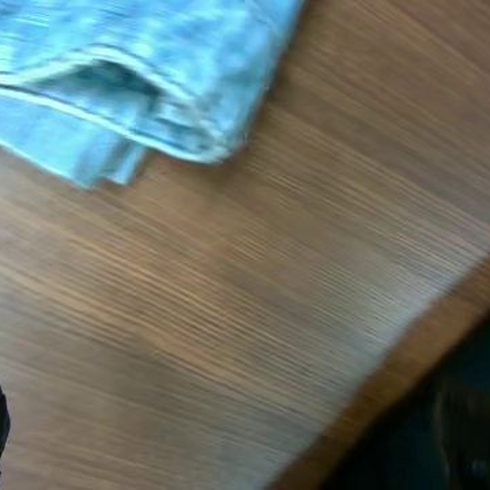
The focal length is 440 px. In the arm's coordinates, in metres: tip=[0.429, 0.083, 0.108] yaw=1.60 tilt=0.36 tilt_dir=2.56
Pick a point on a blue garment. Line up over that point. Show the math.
Blue garment: pixel (60, 55)
Going straight down, the gripper lands at: (169, 276)
Error right in the image ~ -0.038 m
Error up in the image ~ 0.083 m
Image right, in the arm's axes = (cos(yaw), sin(yaw)) = (cos(1.60), sin(1.60)) = (-0.029, 1.000)
Image up, in the arm's axes = (-sin(yaw), cos(yaw)) = (-1.000, -0.029)
Move = error right * image right + error up * image up = -0.038 * (-0.029, 1.000) + 0.083 * (-1.000, -0.029) = (-0.082, -0.040) m
Goal = tip + move = (0.429, 0.083) + (-0.082, -0.040) = (0.347, 0.043) m
Distance to move = sqrt((-0.082)**2 + (-0.040)**2) = 0.091 m
Lined up to begin with (within 0.02 m)? 0.091 >= 0.02, so no
